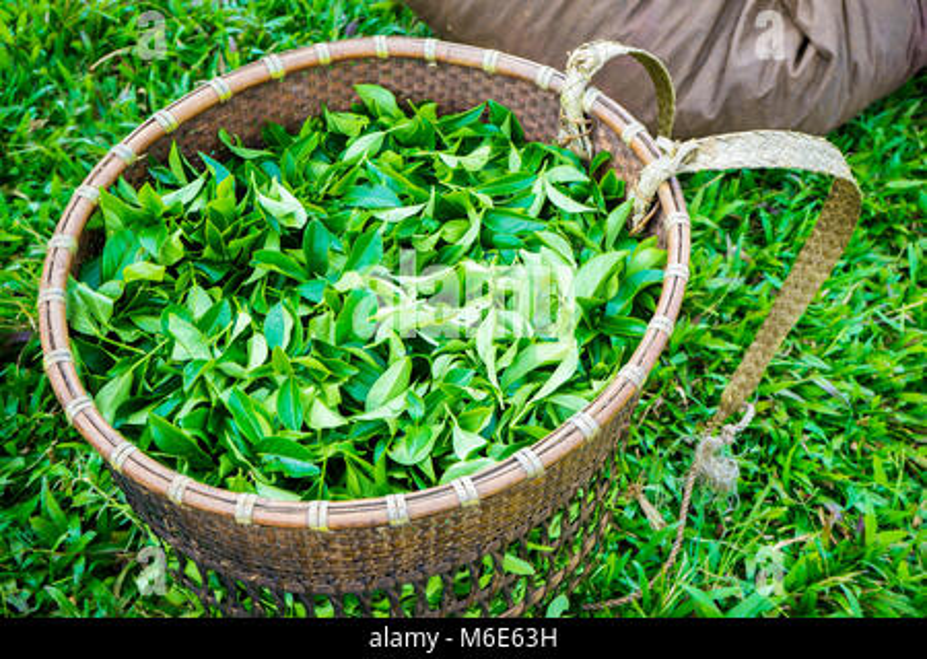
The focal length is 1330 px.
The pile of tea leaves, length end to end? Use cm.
43.5 centimetres
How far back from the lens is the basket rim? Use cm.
83.8 centimetres
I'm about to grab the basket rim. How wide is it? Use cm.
43.5 centimetres
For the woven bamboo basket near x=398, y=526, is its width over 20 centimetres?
Yes
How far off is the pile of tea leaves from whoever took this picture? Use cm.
96.1 centimetres
